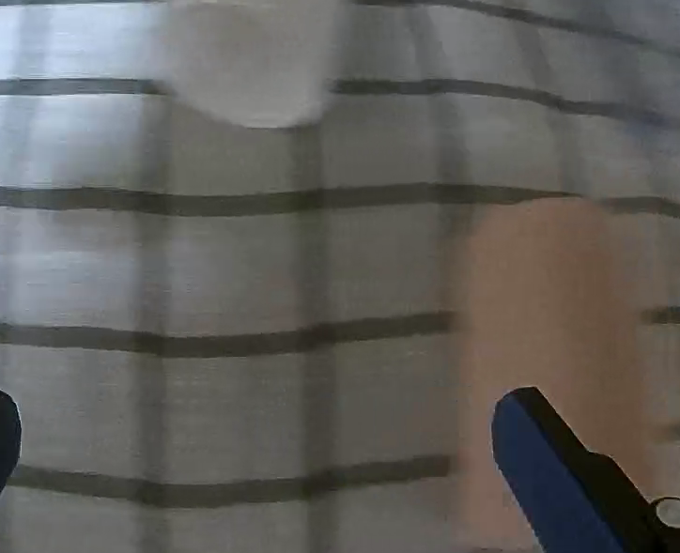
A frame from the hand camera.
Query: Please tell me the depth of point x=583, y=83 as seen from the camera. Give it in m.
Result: Looks like 0.27 meters.
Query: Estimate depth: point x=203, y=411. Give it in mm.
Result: I'd estimate 198 millimeters.
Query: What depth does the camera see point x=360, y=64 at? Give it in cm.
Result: About 25 centimeters from the camera.
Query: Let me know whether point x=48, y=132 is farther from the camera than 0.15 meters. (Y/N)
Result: Y
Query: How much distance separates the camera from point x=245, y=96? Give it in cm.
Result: 21 centimeters.
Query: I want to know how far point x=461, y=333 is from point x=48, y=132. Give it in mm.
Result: Best guess: 186 millimeters.
